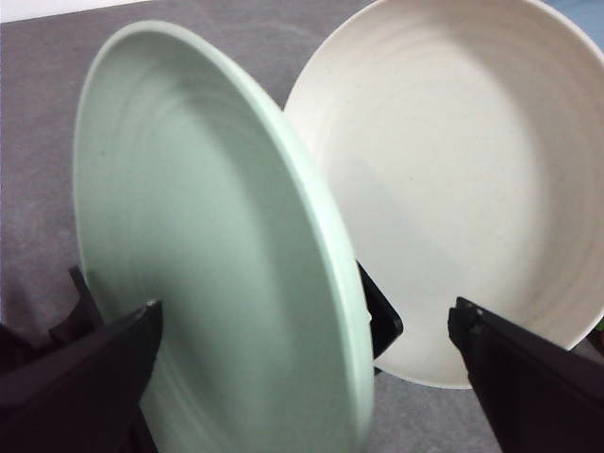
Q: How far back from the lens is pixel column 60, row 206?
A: 31.8 centimetres
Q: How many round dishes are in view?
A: There are two.
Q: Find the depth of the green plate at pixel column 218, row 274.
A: 17.4 centimetres
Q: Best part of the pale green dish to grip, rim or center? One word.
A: Rim
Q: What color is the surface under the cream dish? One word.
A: Grey
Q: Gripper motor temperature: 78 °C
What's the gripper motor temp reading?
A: 78 °C
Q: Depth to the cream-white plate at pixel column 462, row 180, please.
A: 22.9 centimetres
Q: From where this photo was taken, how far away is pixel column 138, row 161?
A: 20.7 centimetres
